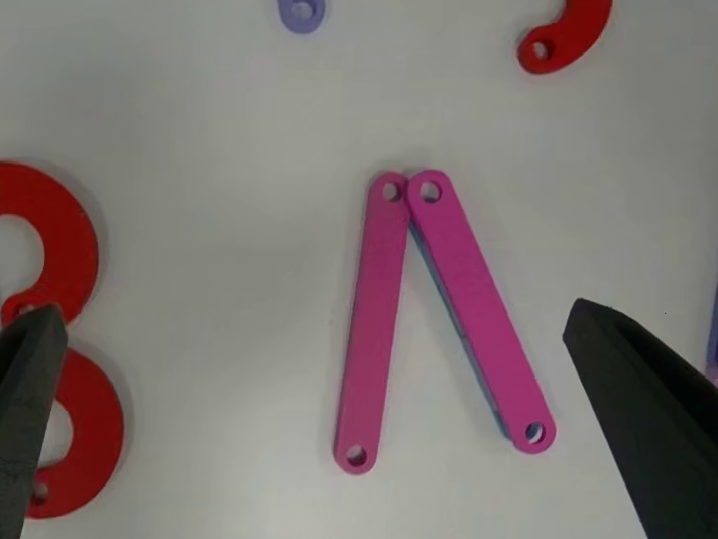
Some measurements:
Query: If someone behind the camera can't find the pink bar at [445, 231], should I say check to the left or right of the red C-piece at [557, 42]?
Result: left
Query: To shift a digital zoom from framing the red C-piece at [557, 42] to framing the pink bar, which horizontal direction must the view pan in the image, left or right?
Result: left
